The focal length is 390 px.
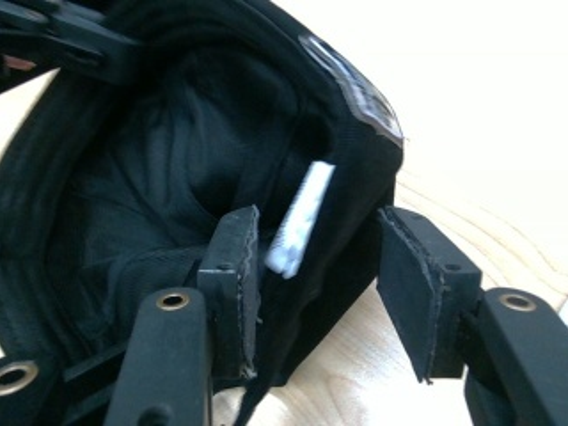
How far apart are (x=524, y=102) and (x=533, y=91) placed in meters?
0.016

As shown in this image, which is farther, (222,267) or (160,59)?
(160,59)

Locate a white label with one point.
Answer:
[302, 217]

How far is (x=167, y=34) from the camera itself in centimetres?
18.5

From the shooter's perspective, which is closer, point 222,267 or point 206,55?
point 222,267

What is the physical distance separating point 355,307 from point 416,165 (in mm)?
109

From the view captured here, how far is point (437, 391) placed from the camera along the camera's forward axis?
165 mm

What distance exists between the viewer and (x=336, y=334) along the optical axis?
7.37 inches

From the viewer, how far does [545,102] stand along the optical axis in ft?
0.905

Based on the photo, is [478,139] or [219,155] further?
[478,139]

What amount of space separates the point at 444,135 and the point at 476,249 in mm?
95

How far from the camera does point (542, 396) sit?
48 mm

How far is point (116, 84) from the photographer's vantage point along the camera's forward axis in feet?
0.618

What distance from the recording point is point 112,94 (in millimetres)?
200

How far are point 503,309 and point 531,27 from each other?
38.1 centimetres

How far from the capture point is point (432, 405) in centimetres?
16.3

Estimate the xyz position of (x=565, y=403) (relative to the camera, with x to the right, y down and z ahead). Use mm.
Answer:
(35, 24, 47)

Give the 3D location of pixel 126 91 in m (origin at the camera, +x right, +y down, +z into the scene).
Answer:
(-0.082, -0.064, 0.202)
